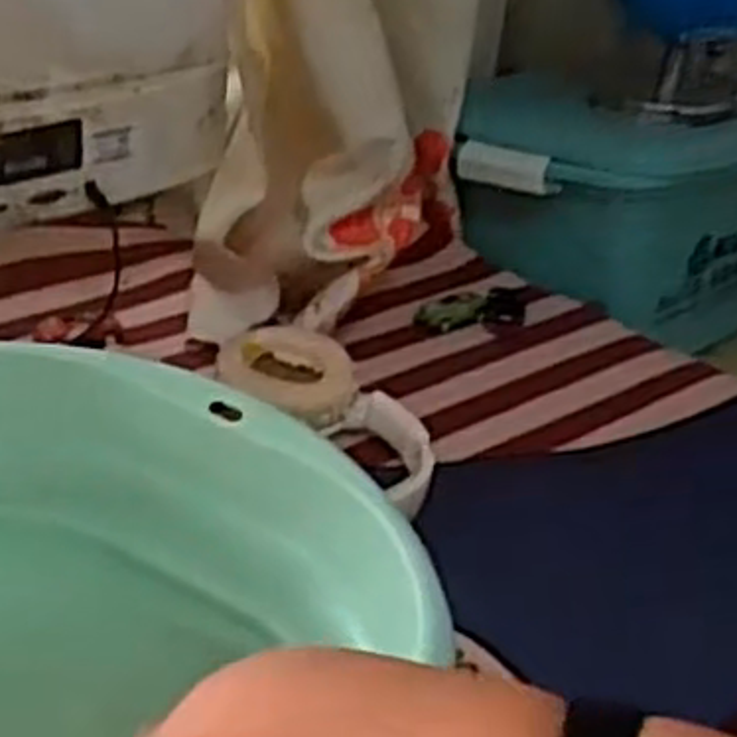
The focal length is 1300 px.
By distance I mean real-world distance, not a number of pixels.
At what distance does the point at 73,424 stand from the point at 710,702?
398 millimetres

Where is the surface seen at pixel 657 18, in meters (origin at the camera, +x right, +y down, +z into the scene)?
(0.236, -0.288, 1.099)

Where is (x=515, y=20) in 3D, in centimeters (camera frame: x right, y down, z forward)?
(15.7, -37.5, 142.6)

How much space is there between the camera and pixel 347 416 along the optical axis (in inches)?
32.85

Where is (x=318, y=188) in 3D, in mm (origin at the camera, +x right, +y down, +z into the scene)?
(-36, -128, 924)

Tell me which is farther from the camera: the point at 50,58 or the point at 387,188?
the point at 387,188

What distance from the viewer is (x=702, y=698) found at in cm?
74.1

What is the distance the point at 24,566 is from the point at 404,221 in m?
0.475

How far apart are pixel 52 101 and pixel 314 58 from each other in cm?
18.3

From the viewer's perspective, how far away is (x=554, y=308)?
1033 mm

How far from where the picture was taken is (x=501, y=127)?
3.920 ft

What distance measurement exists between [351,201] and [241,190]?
96 mm

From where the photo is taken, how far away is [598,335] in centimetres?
100.2

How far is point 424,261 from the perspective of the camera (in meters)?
1.114

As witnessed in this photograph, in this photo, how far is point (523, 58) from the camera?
56.25 inches

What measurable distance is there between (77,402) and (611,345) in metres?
0.507

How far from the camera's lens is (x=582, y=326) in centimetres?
101.7

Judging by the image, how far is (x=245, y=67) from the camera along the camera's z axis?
1.004m

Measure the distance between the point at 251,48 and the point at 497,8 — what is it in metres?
0.322
